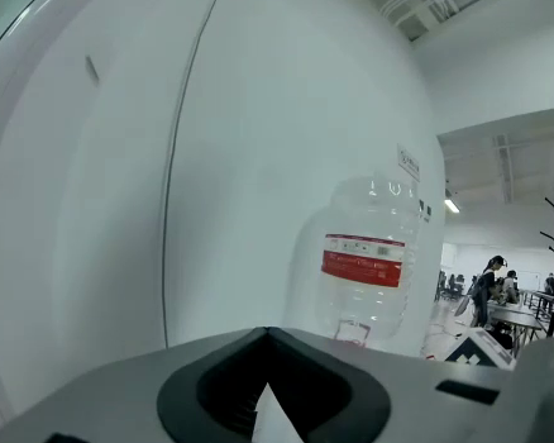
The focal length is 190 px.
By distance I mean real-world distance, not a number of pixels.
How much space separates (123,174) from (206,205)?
0.207 m

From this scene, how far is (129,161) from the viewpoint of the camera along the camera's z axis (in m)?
0.356

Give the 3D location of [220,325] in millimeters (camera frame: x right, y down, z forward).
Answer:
(-144, 268, 434)

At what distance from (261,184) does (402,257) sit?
0.391m

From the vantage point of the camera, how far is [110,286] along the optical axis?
0.320 m

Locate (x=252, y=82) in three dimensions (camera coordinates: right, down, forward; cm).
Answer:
(-6.9, -41.6, 50.6)

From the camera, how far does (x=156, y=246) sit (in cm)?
37.7

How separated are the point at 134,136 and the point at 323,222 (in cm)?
56.7

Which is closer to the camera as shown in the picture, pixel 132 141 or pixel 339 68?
pixel 132 141

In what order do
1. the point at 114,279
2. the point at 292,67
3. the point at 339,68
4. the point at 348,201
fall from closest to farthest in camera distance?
the point at 114,279 < the point at 348,201 < the point at 292,67 < the point at 339,68

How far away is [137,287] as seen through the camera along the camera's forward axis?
34.9 cm

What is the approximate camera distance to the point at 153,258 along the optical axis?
0.372 metres

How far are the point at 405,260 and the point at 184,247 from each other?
511mm

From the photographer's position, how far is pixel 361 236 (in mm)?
420

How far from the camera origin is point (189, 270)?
1.342 feet

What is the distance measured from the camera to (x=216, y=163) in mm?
451

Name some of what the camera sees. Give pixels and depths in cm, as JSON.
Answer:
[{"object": "bottle", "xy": [368, 265], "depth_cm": 39.1}]

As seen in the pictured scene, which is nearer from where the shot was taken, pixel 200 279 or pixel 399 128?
pixel 200 279
